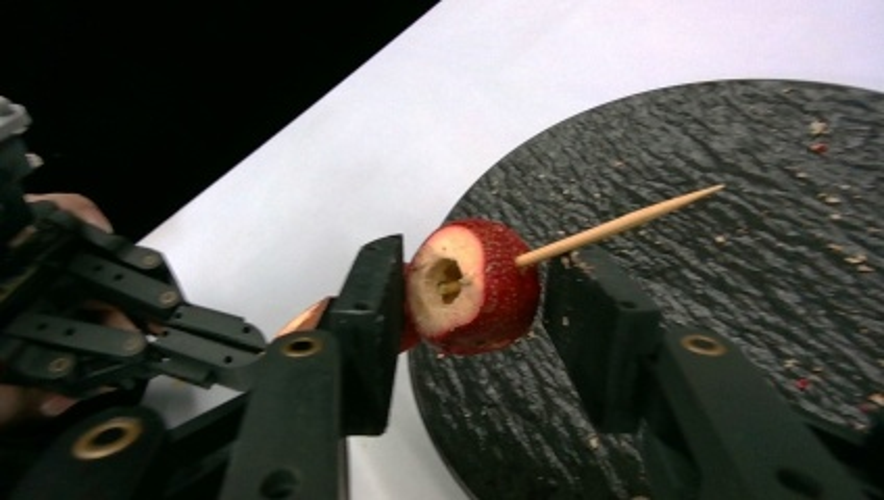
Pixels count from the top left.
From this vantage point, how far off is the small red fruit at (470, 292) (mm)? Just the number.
94
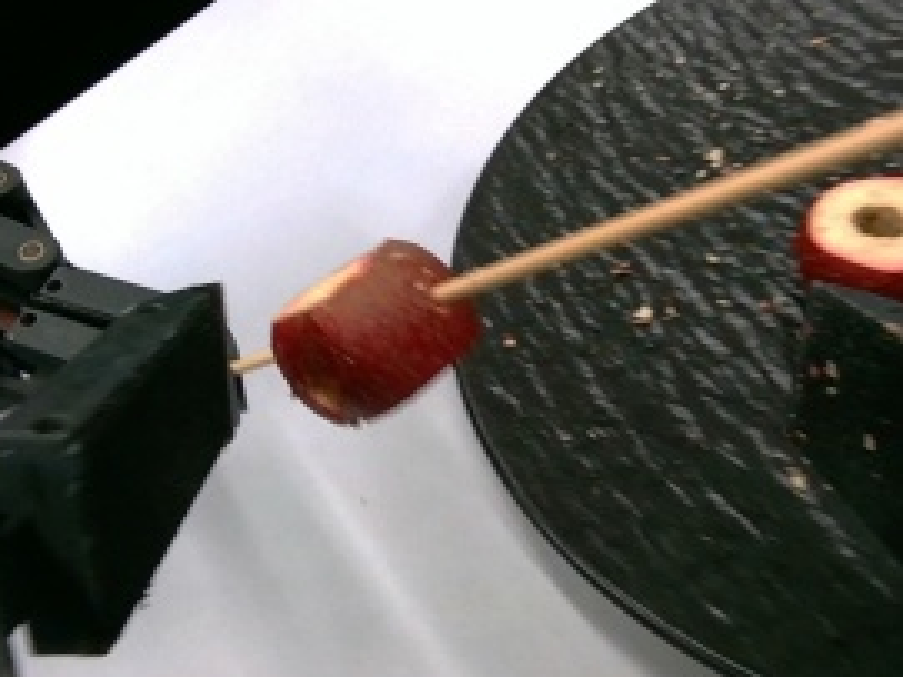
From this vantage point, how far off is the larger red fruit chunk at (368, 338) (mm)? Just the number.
96
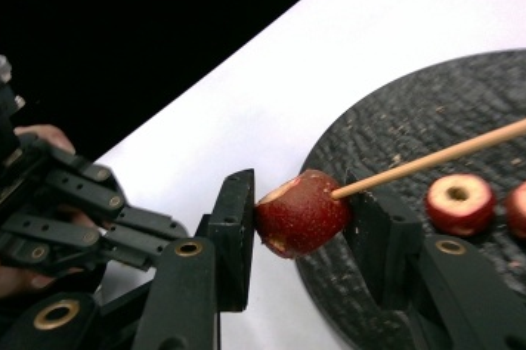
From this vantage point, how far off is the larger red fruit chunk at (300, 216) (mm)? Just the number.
88
